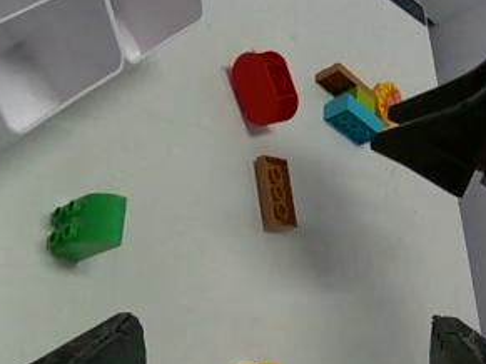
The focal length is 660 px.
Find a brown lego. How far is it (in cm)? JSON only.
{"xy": [274, 176], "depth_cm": 57.8}
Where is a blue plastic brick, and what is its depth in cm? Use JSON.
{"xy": [348, 116], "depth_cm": 67.0}
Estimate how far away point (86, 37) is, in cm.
38.5
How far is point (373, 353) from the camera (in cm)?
65.3
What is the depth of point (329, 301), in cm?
61.6
